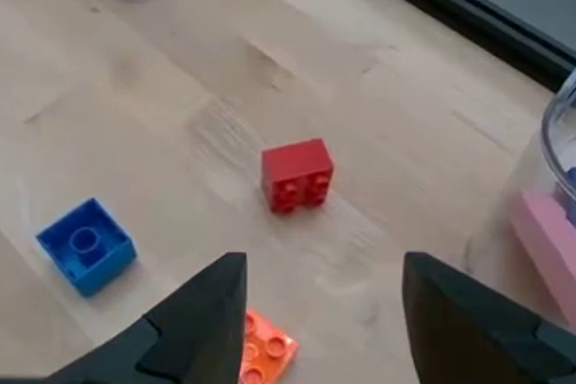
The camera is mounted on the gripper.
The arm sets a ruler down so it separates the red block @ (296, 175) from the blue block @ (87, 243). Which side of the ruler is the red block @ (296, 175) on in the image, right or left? right
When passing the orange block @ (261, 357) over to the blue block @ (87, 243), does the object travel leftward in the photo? yes
